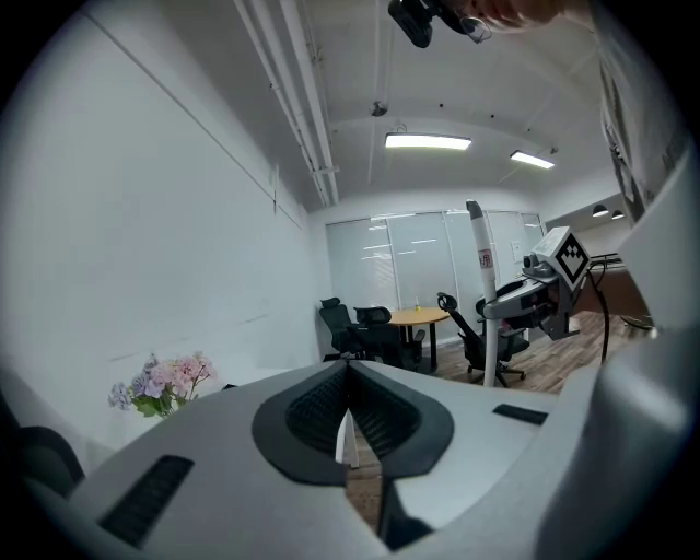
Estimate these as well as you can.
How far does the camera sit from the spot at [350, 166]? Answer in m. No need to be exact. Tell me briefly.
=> The depth of the spot at [350, 166] is 2.50 m.
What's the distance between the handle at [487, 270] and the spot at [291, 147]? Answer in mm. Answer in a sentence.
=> In the real scene, the handle at [487, 270] and the spot at [291, 147] are separated by 2623 mm, point to point.
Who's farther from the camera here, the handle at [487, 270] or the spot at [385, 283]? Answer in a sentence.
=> Between the handle at [487, 270] and the spot at [385, 283], the one lying at greater depth is the spot at [385, 283].
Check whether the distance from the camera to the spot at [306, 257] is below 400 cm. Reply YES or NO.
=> YES
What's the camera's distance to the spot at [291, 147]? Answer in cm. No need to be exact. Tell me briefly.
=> The spot at [291, 147] is at a depth of 181 cm.
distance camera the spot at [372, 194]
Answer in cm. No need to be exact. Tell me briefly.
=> The spot at [372, 194] is at a depth of 251 cm.
